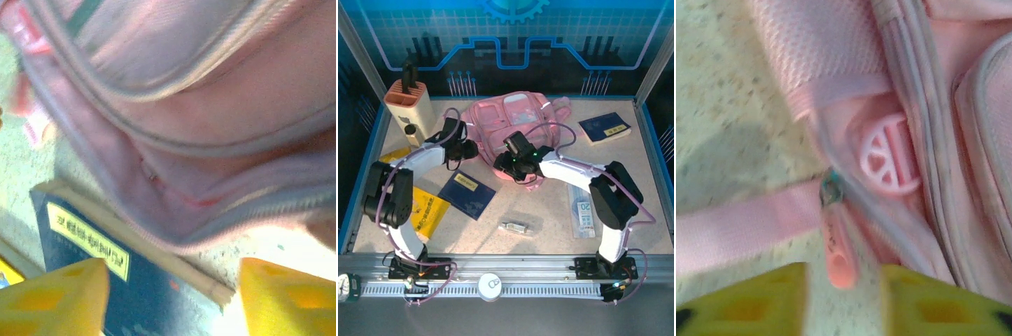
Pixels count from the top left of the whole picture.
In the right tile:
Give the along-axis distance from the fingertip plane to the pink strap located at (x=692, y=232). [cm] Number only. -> 4.1
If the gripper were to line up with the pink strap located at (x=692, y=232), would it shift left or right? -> left
